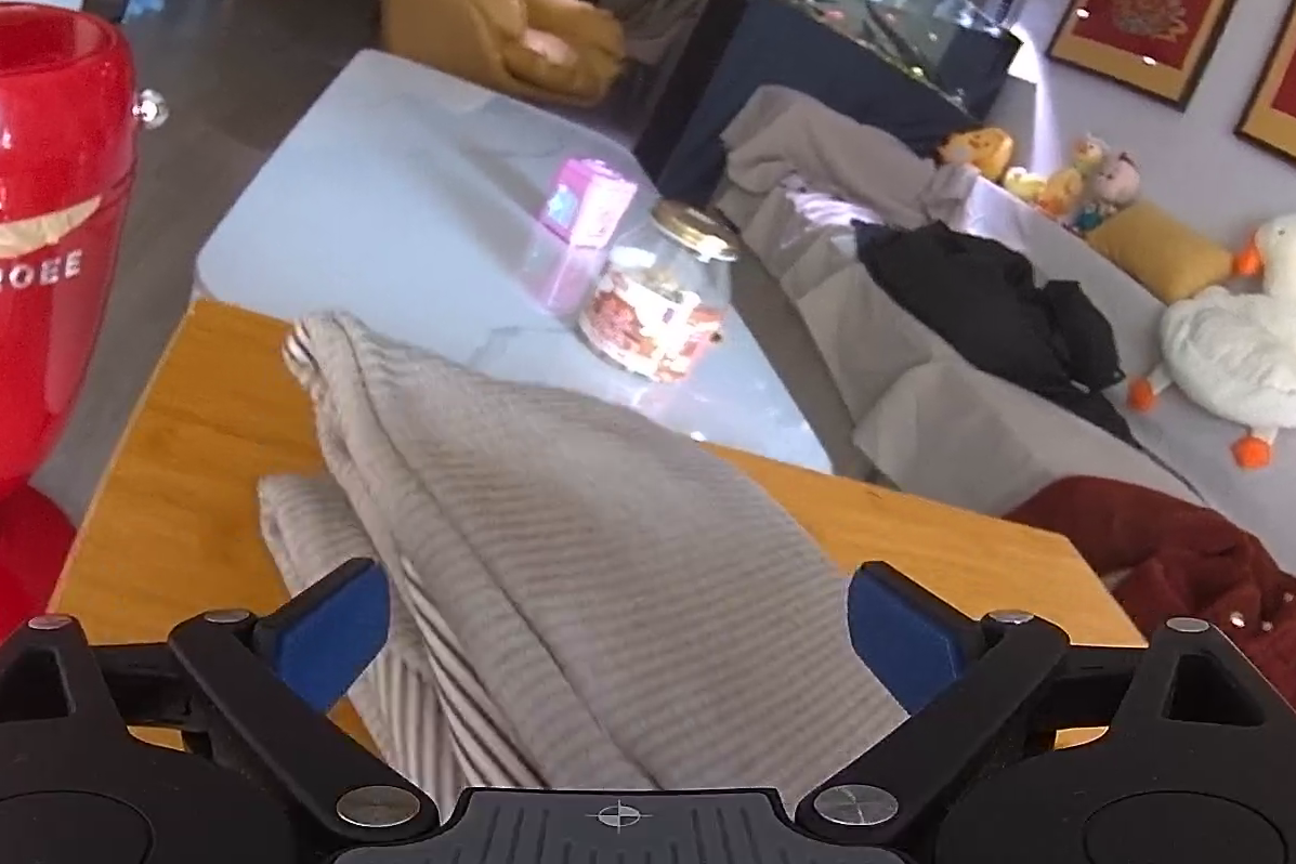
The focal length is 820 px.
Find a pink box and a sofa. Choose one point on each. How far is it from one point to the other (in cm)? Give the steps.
Pink box: at (585, 200), depth ≈ 92.7 cm
Sofa: at (959, 422), depth ≈ 121.8 cm
Difference across the image ≈ 64.8 cm
Depth difference = 121.8 − 92.7 = 29.1 cm
Straight-line distance = √(difference across the image² + depth difference²) = √(64.8² + 29.1²) = 71.0 cm
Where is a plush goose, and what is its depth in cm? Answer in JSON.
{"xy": [1261, 331], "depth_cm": 129.3}
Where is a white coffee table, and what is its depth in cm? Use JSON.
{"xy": [420, 182], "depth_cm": 92.6}
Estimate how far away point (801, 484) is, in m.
0.428
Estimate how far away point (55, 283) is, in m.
0.421
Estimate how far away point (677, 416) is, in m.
0.703
